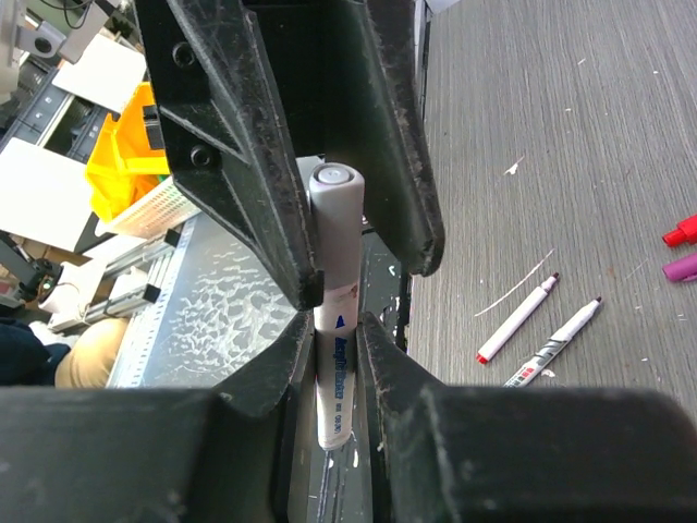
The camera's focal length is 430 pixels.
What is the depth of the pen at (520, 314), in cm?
31.7
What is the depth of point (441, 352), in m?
0.353
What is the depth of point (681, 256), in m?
0.273
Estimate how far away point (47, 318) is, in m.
1.016
